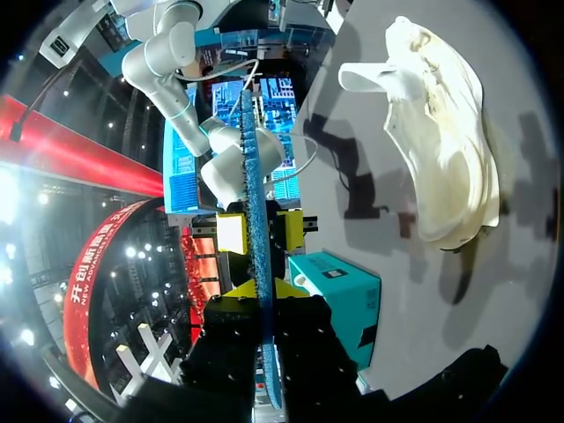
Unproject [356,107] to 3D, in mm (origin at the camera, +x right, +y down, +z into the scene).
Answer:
(183, -235, 350)

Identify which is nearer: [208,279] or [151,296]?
[151,296]

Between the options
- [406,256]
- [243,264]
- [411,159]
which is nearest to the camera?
[411,159]

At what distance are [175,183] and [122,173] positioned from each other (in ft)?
7.771

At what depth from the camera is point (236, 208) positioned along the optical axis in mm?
199

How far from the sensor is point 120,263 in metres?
3.511

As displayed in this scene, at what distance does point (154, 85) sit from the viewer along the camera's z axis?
324 mm

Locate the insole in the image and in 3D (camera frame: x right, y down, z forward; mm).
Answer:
(256, 202), at (-9, -4, 85)

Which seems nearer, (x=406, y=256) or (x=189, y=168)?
(x=406, y=256)

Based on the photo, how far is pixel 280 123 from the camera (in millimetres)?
2453

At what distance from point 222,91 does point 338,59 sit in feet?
8.588

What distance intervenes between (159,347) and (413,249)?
633.7cm

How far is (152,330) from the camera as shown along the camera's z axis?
390.8cm

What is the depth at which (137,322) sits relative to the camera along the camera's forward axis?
3.445 m

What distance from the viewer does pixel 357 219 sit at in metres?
0.437

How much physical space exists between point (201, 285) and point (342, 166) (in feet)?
21.424

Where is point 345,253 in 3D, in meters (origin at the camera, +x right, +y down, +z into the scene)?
(0.205, 0.126, 0.521)

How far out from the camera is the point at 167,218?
5734mm
